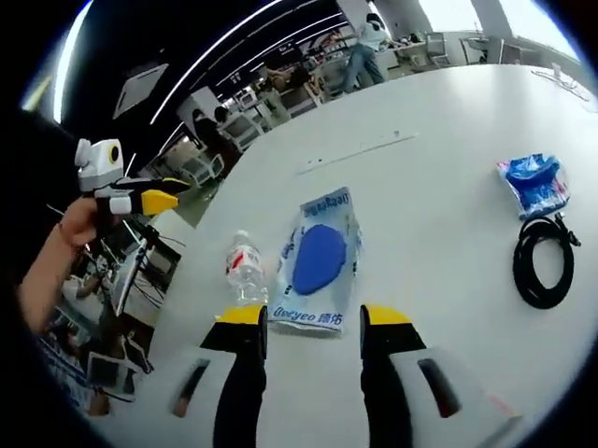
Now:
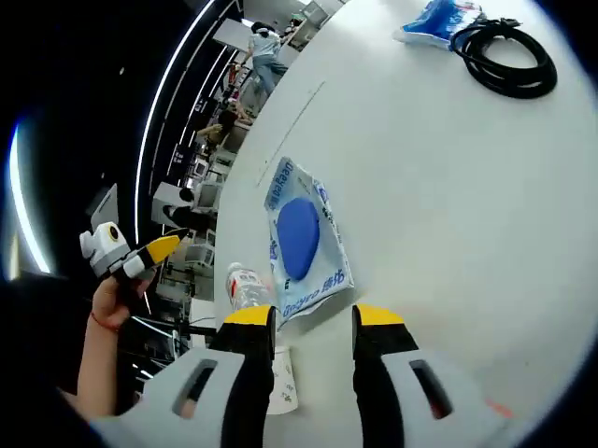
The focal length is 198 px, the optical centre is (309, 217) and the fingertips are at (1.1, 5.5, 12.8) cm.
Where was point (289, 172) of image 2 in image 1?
[342, 202]
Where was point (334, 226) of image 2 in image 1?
[355, 279]
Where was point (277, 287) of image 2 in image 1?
[278, 285]
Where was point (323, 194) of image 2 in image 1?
[359, 247]
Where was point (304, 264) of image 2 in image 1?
[310, 287]
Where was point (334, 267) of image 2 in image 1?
[336, 309]
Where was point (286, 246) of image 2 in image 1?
[302, 260]
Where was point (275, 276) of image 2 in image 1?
[279, 274]
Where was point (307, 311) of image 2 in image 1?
[298, 326]
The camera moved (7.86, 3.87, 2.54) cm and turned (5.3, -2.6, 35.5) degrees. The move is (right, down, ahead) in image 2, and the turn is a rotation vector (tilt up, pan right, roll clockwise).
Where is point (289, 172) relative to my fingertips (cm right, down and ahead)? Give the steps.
In image 1: (342, 202)
Lens distortion: small
Corrected for the turn = (342, 202) rotated by (-5.3, 2.6, -35.5) degrees = (341, 200)
Parallax in x = 341 - 289 = 52 px
Pixels from centre = 341 - 309 = 32 px
Depth = (focal length * move right - pixels from centre * move ahead) / parallax = (198 * 7.86 - 32 * 2.54) / 52 = (1556.28 - 81.28) / 52 = 1475 / 52 = 28.4 cm
Right of the camera: about -3.0 cm
Down from the camera: about -6.7 cm
Offset = (right, down, depth) - fingertips = (-3.0, -6.7, 28.4) - (1.1, 5.5, 12.8) = (-4.1, -12.2, 15.6) cm
Between the fingers? no
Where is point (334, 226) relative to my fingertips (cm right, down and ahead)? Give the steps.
In image 1: (355, 279)
Lens distortion: too large to triangulate
Depth by eye: about 18.5 cm
Right of the camera = (x - centre x) * depth / focal length = (334 - 309) * 18.5 / 198 = 2.3 cm
Down from the camera = (y - centre y) * depth / focal length = (226 - 217) * 18.5 / 198 = 0.8 cm
Offset = (right, down, depth) - fingertips = (2.3, 0.8, 18.5) - (1.1, 5.5, 12.8) = (1.2, -4.7, 5.7) cm
Between the fingers? no
